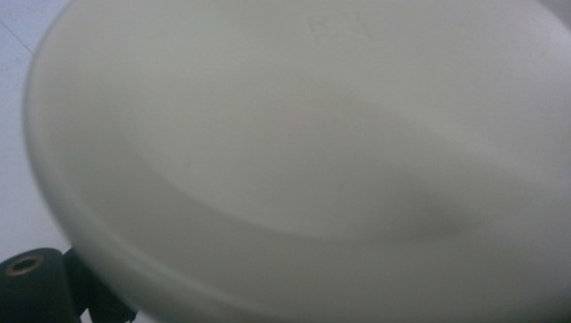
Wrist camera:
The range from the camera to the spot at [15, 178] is 6.6 inches.
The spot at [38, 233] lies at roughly 5.6 inches from the camera.
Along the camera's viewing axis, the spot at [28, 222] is 5.8 inches out.
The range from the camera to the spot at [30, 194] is 6.3 inches.
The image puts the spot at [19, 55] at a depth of 9.1 inches.
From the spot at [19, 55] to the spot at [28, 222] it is 6.4 inches.
